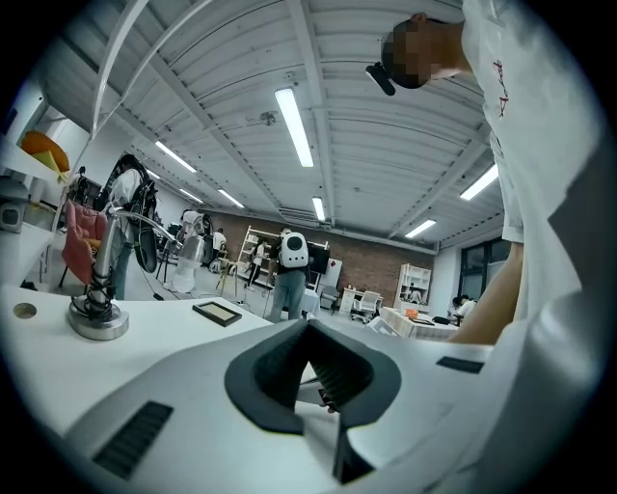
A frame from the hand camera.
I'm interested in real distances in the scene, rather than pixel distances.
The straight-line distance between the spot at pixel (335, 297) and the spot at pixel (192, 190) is 583.4cm.
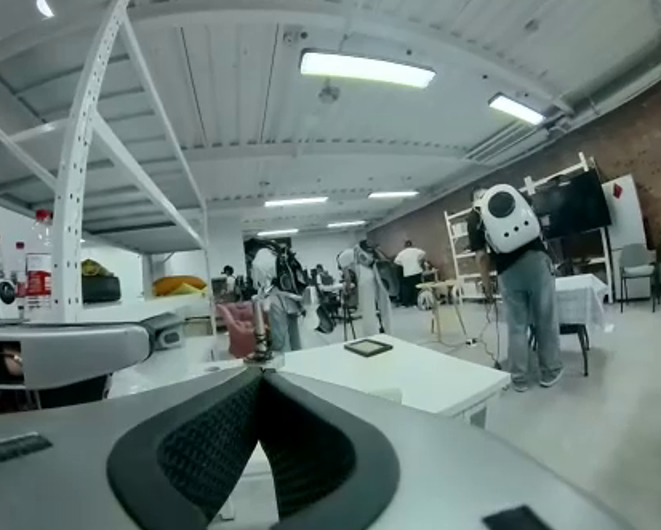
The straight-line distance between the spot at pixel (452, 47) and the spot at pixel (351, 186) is 365.8cm.
